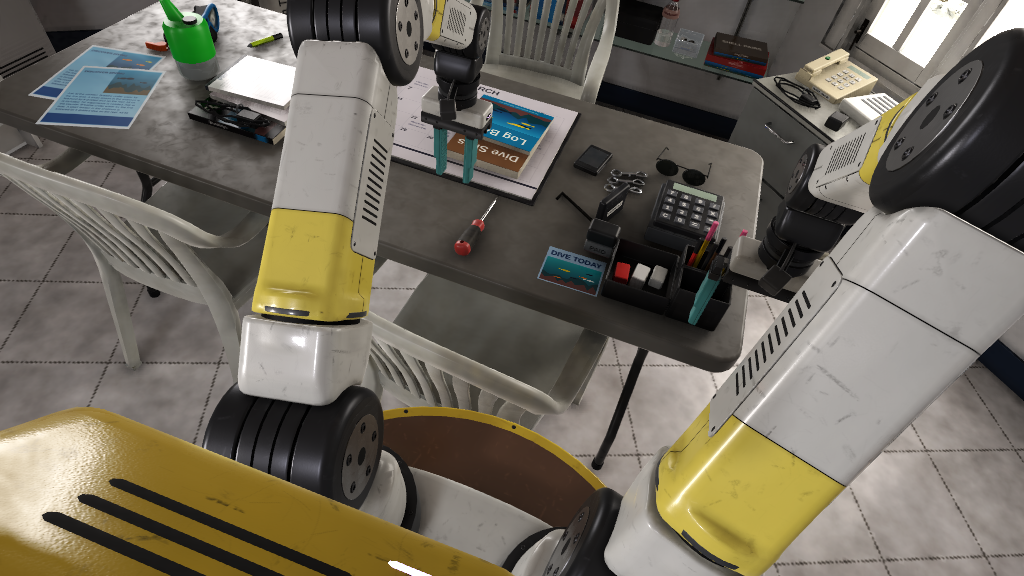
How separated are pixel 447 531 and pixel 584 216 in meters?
0.834

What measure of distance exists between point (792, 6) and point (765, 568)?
105.61 inches

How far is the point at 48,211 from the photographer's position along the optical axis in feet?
7.018

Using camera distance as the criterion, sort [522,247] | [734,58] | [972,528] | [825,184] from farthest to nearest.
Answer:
[734,58] > [972,528] > [522,247] > [825,184]

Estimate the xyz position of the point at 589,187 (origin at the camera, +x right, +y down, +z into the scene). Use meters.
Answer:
(0.185, -0.239, 1.381)

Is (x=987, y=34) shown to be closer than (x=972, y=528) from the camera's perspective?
No

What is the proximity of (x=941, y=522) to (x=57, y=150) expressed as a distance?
3.420m

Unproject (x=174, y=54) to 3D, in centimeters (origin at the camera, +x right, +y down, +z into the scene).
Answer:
(-84.3, -58.3, 144.8)

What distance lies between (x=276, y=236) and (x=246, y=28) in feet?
4.974

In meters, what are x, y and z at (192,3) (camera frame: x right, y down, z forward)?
(-0.971, -0.864, 1.762)

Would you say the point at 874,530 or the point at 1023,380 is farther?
the point at 1023,380

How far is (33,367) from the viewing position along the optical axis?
1.729m

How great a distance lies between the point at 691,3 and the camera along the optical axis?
2.574 meters

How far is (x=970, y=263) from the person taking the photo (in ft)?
0.934

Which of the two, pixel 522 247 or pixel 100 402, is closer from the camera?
pixel 522 247

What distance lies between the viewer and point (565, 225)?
1.285m

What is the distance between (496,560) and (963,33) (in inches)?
91.25

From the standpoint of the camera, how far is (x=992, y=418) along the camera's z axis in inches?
77.76

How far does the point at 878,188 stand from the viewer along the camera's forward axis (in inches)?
12.55

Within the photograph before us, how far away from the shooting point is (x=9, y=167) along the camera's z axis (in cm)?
107.3

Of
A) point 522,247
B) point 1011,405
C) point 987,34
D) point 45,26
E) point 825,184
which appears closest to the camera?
point 825,184

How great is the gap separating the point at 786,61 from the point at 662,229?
1.805 meters

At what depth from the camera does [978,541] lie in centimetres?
168.3
